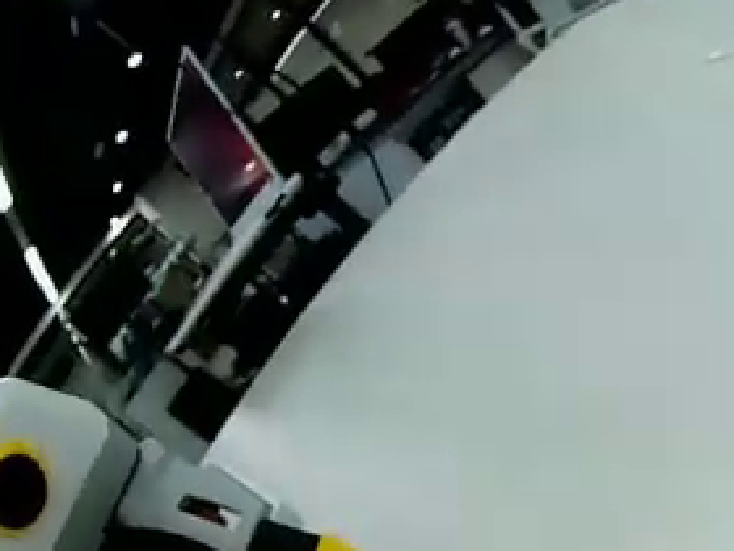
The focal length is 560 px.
[request] Calculate the distance from the surface at (x=562, y=518) to the surface at (x=512, y=11).
[reply] About 2534 millimeters
[request] Camera distance of the surface at (x=512, y=11)?
[reply] About 2268 millimeters
[request] Distance from the surface at (x=722, y=66) to the surface at (x=349, y=460)?
[reply] About 386 millimeters
[request] I want to know how far the surface at (x=688, y=66) is from the camera.
[reply] About 388 millimeters
[request] Of the two, the surface at (x=562, y=518) and the surface at (x=43, y=261), which is closest to the camera?
[reply] The surface at (x=562, y=518)
[request] Please identify which of the surface at (x=349, y=460) and the surface at (x=397, y=318) is nearest the camera.
[reply] The surface at (x=349, y=460)
[request] Estimate the distance from the camera to the surface at (x=722, y=66).
[reply] About 342 millimeters
